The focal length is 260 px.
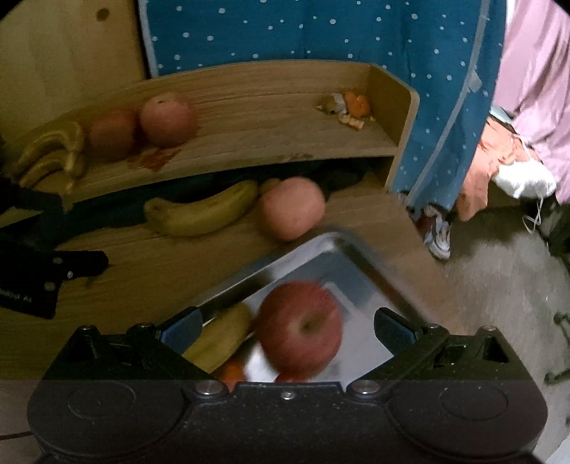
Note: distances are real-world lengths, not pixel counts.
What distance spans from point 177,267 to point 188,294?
3.5 cm

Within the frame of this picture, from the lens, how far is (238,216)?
0.936 ft

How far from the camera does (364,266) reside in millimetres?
255

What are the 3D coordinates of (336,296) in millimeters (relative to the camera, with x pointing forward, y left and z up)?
(242, -45, -48)

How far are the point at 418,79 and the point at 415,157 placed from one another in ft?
0.475

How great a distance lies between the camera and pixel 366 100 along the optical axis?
305 millimetres

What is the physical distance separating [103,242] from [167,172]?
0.131 meters

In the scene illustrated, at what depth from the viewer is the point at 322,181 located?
30.4 cm

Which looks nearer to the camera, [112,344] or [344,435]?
[344,435]

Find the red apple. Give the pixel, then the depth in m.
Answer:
[299,327], 0.175 m

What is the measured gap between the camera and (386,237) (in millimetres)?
285

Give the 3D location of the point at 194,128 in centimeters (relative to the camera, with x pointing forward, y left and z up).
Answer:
(27.0, 10.6, 13.3)

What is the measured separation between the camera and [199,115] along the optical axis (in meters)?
0.299

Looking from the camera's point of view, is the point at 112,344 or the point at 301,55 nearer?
the point at 112,344

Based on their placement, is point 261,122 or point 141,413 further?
point 261,122

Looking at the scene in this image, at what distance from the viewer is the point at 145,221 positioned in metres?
0.291

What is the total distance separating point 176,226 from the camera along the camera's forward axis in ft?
0.857

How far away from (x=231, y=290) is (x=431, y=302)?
196 millimetres
